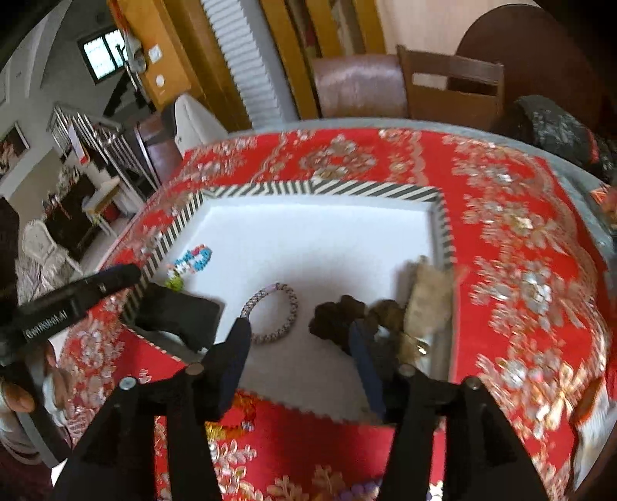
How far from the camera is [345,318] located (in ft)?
0.585

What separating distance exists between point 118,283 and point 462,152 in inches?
19.60

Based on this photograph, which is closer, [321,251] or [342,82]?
[321,251]

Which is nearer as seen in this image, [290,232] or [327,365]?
[327,365]

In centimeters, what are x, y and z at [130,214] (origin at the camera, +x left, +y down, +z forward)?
(209.7, -62.3, 237.6)

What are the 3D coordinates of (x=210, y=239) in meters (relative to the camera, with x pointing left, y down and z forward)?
(0.120, -0.033, 0.309)

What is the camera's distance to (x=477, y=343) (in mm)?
149

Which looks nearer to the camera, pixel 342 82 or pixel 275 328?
pixel 275 328

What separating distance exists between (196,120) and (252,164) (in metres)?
0.604

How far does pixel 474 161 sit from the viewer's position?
282 millimetres

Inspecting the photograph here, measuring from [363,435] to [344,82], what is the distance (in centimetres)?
100.4

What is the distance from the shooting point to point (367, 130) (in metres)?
0.389

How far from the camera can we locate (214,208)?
0.351 m

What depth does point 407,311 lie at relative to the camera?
0.491ft

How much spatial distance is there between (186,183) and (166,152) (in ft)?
2.207

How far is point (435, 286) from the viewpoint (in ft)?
0.491

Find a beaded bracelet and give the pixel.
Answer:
(272, 316)

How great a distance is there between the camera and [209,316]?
0.210 meters
